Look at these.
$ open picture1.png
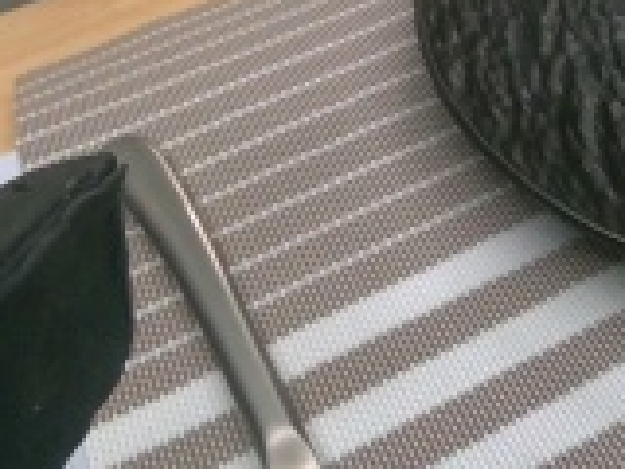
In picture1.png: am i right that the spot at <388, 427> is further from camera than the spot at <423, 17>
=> no
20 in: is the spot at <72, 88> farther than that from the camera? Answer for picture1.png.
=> no
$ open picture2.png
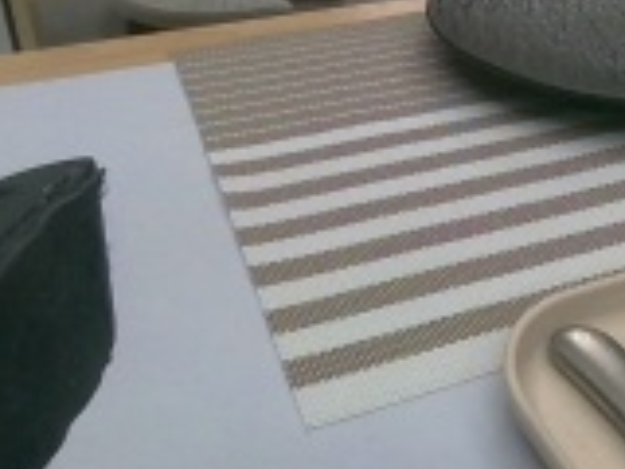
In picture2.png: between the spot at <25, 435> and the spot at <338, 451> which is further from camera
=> My answer is the spot at <338, 451>.
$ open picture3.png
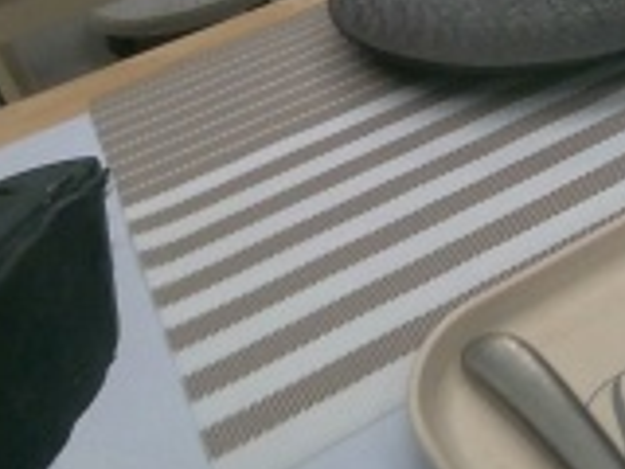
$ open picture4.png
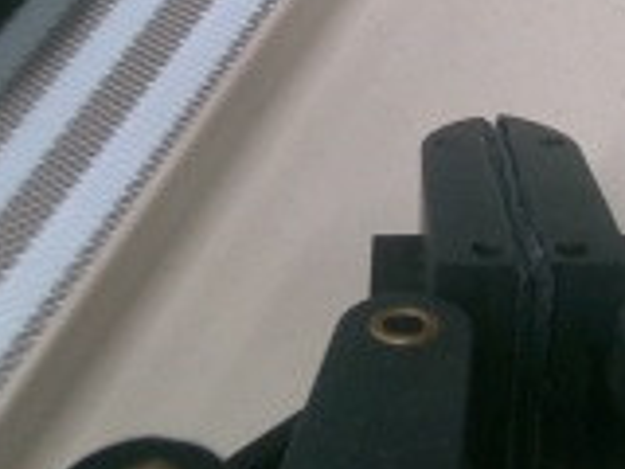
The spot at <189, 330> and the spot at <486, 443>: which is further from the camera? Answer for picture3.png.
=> It would be the spot at <189, 330>.
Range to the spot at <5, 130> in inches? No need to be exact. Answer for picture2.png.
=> Somewhere near 14 in.
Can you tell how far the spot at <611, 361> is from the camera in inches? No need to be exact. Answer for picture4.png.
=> Maybe 3 in.
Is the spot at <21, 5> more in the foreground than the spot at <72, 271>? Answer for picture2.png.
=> no
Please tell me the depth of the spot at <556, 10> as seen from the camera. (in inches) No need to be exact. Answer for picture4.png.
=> It's roughly 6 in from the lens.
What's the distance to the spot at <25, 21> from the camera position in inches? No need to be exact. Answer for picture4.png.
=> Its depth is about 8 in.
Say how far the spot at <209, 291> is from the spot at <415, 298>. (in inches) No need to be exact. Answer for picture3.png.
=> My estimate is 3 in.
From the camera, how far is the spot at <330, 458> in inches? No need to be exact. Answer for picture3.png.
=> Roughly 9 in.
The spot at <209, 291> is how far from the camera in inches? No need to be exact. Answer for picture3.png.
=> Close to 11 in.
